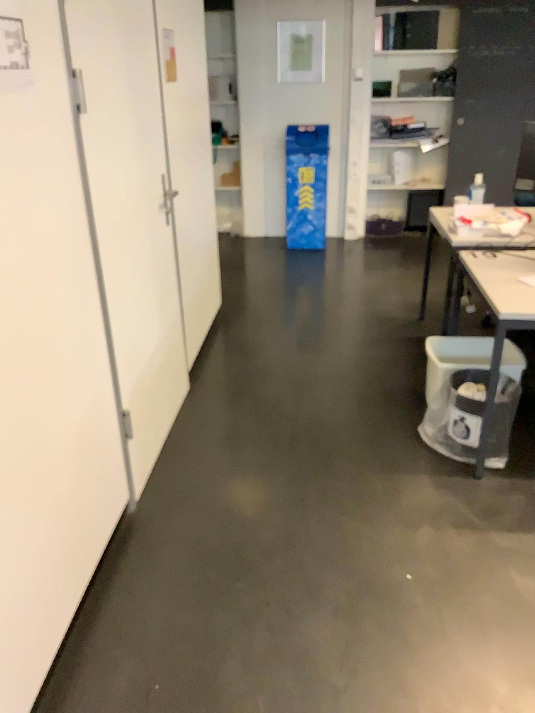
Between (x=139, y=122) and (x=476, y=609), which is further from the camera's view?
(x=139, y=122)

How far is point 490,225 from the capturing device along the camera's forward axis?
128 inches

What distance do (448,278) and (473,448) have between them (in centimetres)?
93

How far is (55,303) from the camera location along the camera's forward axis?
5.40 ft

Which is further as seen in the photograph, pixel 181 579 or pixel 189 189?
pixel 189 189

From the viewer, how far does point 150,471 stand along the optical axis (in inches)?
101

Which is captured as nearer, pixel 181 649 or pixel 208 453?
pixel 181 649

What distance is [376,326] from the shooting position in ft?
13.1

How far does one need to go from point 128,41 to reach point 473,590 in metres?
2.27

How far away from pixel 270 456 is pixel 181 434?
18.1 inches

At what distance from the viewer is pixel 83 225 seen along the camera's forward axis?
6.04 ft

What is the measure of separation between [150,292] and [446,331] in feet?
4.88

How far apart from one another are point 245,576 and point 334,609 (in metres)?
0.32

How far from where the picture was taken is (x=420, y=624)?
183 cm

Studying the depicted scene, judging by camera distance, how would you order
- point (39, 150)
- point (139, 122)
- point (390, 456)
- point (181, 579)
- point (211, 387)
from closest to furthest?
point (39, 150), point (181, 579), point (139, 122), point (390, 456), point (211, 387)

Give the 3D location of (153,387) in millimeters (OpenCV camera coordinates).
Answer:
(-492, 167, 2615)

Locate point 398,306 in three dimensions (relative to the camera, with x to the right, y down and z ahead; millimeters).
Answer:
(948, -304, 4316)

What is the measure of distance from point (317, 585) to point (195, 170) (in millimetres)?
2399

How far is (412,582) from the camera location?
6.49ft

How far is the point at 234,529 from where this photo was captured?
2.24 m

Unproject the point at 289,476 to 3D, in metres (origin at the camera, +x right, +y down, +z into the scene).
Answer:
(0.10, 0.54, 2.53)

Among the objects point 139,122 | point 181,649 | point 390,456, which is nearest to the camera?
point 181,649

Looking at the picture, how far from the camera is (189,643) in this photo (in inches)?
70.4
